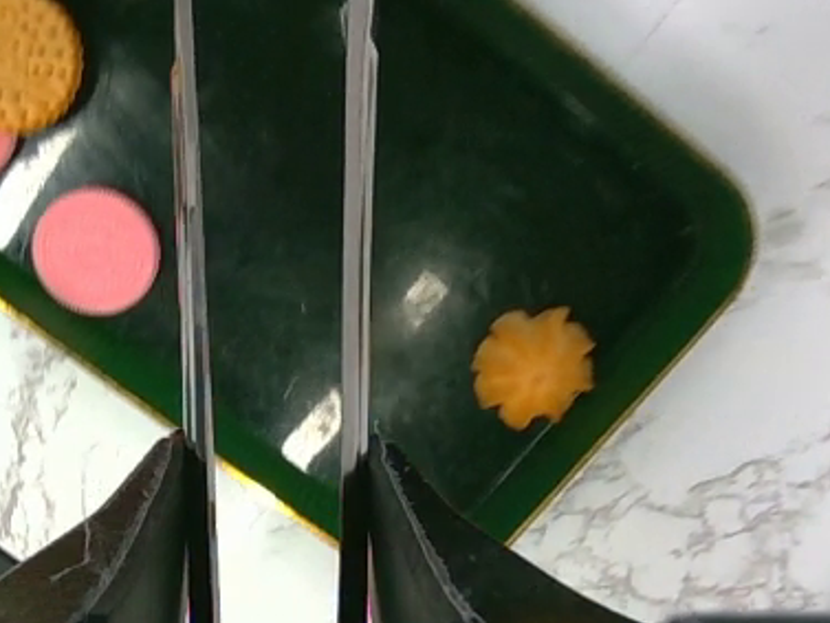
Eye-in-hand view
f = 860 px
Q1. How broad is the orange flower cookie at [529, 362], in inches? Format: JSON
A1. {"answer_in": 1.6}

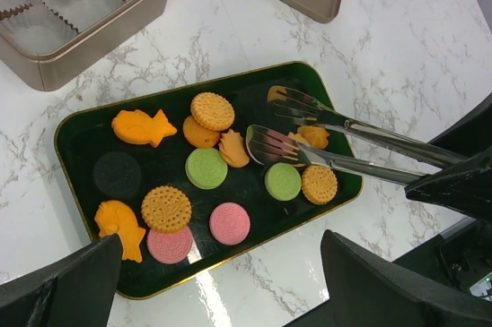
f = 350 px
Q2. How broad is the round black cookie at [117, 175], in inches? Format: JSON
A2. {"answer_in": 1.8}

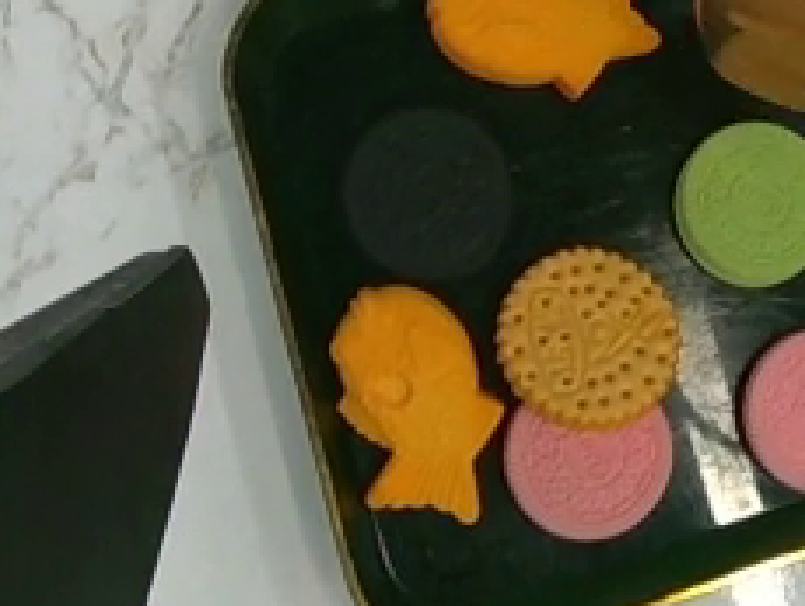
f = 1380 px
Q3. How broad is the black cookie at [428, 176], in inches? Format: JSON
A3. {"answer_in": 1.7}

